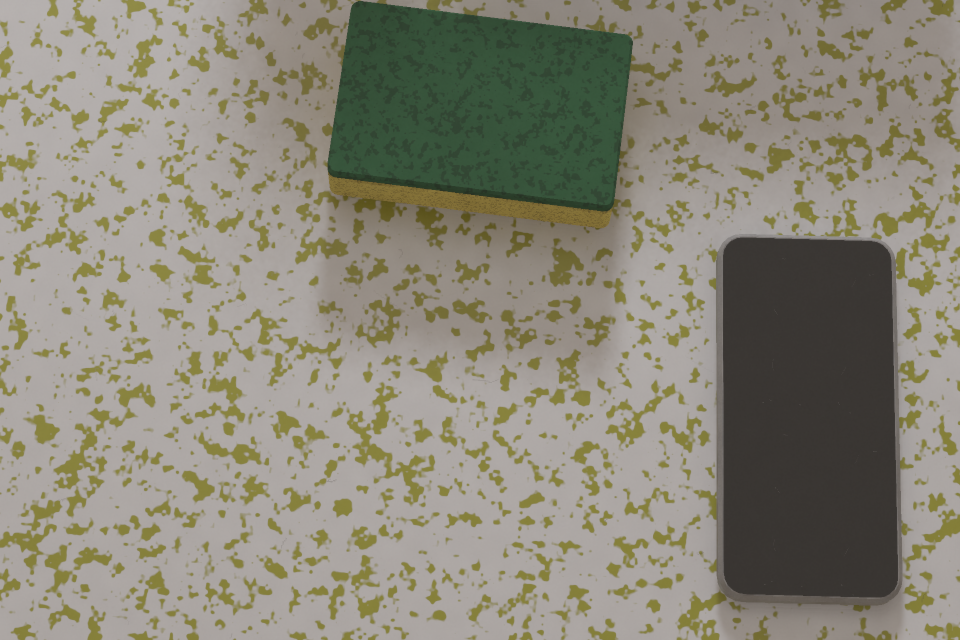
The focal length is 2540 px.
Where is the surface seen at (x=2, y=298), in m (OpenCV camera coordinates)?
(-0.189, -0.009, 1.005)

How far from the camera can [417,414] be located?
3.267ft

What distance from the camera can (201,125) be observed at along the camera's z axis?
102.6cm

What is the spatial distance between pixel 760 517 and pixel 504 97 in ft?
0.631

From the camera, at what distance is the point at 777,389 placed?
993mm

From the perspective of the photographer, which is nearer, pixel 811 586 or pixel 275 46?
pixel 811 586

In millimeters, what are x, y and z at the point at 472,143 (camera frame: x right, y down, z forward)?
(-3, -69, 996)

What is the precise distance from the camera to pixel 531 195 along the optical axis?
991mm

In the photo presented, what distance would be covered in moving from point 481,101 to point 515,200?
1.63 inches

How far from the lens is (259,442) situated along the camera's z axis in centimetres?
99.2

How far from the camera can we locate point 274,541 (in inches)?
38.63

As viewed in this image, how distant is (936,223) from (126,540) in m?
0.345

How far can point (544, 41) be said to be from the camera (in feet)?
3.309

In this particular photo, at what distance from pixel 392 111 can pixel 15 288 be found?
0.165m

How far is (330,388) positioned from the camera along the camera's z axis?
0.998m
